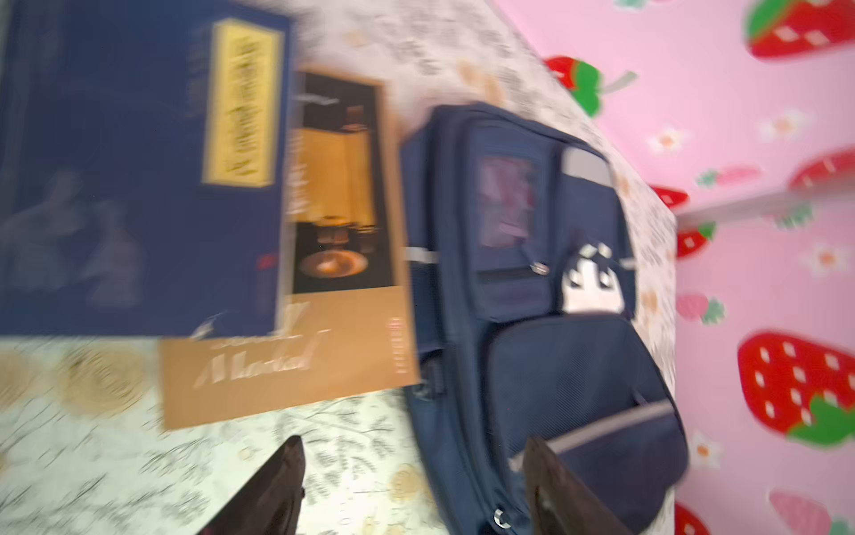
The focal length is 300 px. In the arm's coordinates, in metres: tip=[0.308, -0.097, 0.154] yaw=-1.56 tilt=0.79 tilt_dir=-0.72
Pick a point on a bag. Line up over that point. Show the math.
Bag: at (521, 251)
Spot straight below the gripper: (316, 386)
Gap right in the picture ≈ 0.187 m
Gap up in the picture ≈ 0.093 m
Picture right, in the arm's axes = (cos(yaw), sin(yaw)) = (cos(-1.56), sin(-1.56)) = (0.011, -1.000)
Picture up, in the arm's axes = (-sin(yaw), cos(yaw)) = (1.000, 0.011)
Move = gap right · picture right + gap up · picture up = 0.187 · (0.011, -1.000) + 0.093 · (1.000, 0.011) = (0.095, -0.186) m
Goal = tip + move = (0.308, -0.097) + (0.095, -0.186) = (0.403, -0.283) m
Distance to move = √(0.095² + (-0.186)²) = 0.209 m
Lined up already (within 0.02 m)? 0.209 ≥ 0.02, so no
